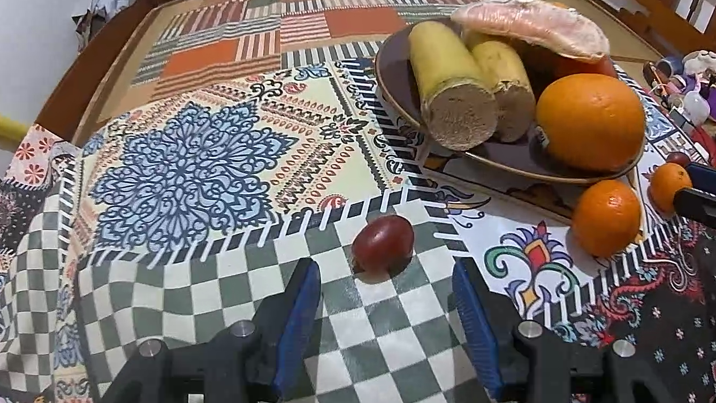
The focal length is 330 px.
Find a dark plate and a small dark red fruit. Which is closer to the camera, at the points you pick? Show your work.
Dark plate: at (522, 157), depth ≈ 16.9 cm
Small dark red fruit: at (382, 244), depth ≈ 13.1 cm
Compare the depths: 13.1 < 16.9
Closer: small dark red fruit
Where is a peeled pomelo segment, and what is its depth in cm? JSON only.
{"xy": [552, 27], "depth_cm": 16.7}
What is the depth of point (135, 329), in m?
0.096
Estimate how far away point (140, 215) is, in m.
0.147
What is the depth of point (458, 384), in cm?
10.6
